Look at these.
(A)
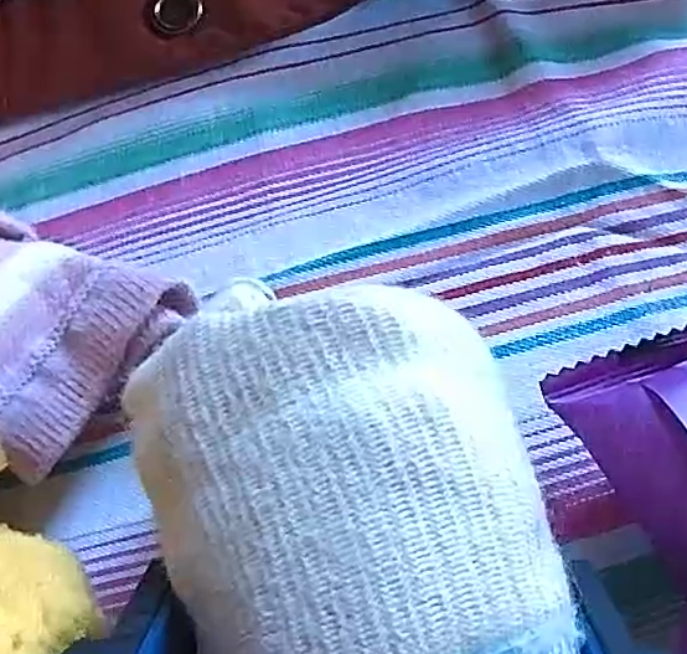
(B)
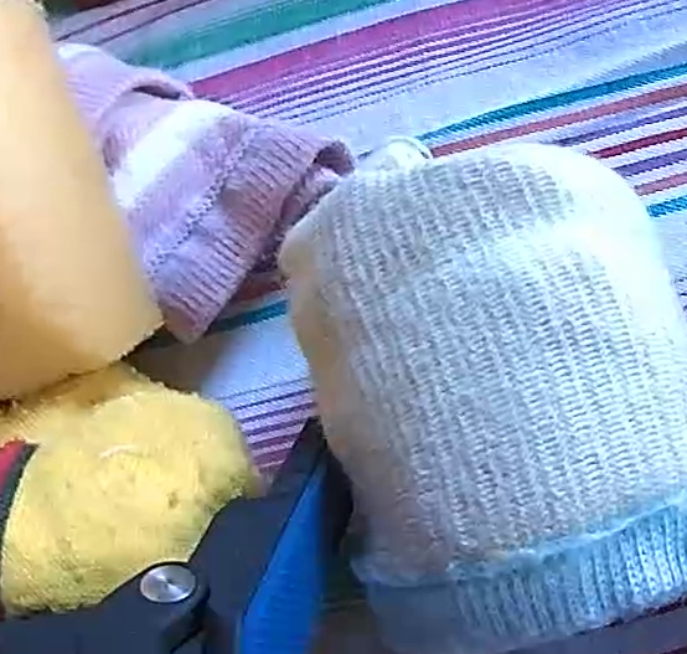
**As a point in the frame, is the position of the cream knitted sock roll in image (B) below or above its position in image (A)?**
above

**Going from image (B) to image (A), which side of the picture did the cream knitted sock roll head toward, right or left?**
left

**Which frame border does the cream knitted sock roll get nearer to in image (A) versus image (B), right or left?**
left

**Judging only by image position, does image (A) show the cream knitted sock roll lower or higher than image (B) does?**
lower

